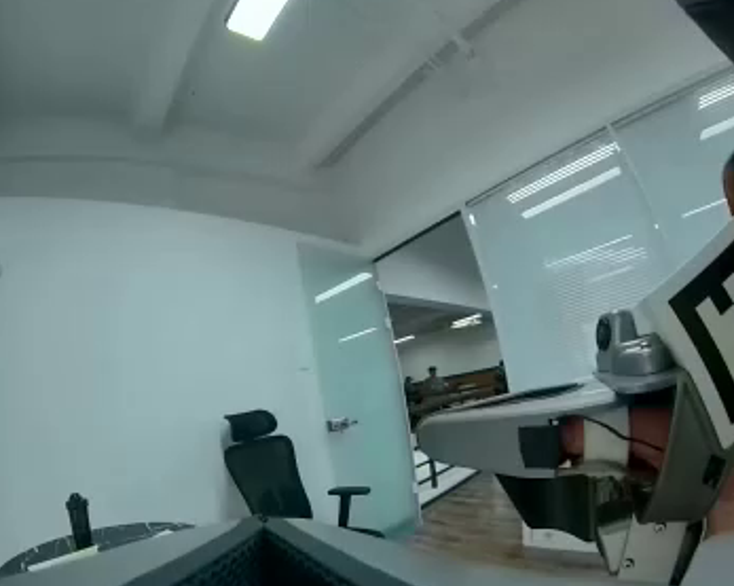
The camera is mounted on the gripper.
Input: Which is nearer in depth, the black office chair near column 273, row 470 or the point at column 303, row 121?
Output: black office chair near column 273, row 470
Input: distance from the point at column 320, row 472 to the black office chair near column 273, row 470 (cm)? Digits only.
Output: 51.6
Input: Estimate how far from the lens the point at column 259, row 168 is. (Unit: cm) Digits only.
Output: 268.0
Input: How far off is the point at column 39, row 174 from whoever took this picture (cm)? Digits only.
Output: 133.1
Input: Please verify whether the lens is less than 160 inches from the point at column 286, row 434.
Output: yes
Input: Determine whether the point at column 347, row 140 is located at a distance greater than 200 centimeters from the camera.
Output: yes
